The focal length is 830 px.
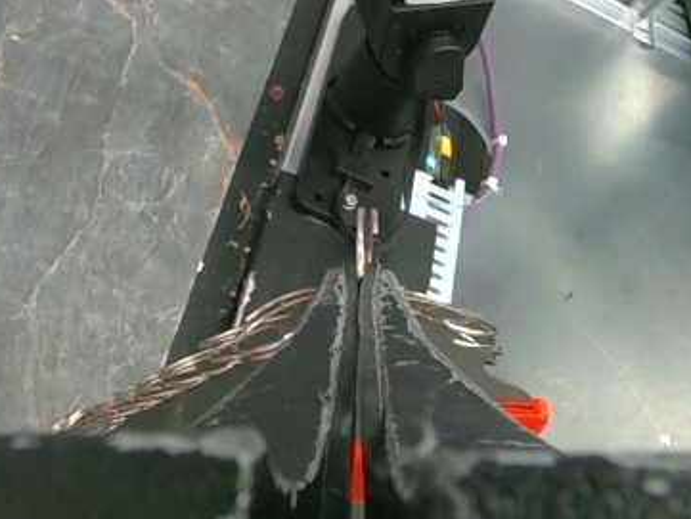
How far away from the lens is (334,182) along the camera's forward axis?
0.530 m

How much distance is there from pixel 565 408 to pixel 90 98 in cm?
35.1

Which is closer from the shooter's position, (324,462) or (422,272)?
(324,462)

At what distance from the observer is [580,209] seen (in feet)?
2.053

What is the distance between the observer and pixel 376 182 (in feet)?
1.755

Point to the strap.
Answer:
[356,460]

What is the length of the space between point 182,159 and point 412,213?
155 millimetres

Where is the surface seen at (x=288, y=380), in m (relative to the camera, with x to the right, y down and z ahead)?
(-0.006, 0.014, 0.096)

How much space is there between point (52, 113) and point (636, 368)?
0.413 metres

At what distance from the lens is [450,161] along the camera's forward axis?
1.945 feet

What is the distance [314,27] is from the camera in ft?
1.993

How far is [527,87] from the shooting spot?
0.672m

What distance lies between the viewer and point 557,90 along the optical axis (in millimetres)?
686

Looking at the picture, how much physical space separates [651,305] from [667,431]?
0.314 feet

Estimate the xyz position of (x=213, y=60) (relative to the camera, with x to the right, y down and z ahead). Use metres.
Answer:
(-0.088, -0.134, 0.549)

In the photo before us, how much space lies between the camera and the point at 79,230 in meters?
0.454

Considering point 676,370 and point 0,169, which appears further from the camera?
point 676,370

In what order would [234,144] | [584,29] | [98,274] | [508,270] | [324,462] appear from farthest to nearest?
[584,29] > [508,270] > [234,144] > [98,274] > [324,462]
